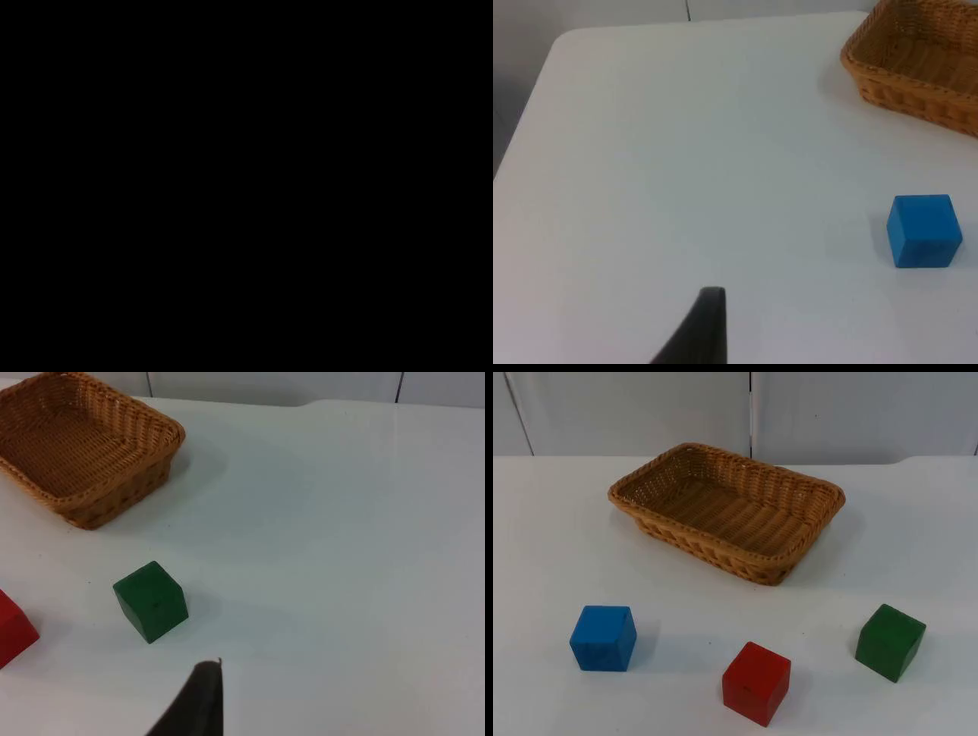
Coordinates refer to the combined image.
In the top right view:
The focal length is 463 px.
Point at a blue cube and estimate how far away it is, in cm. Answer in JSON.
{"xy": [924, 231], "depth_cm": 40.8}
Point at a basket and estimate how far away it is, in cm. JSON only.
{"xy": [917, 83], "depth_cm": 51.3}
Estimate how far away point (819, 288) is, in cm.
43.3
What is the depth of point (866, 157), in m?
0.54
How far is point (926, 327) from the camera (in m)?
0.40
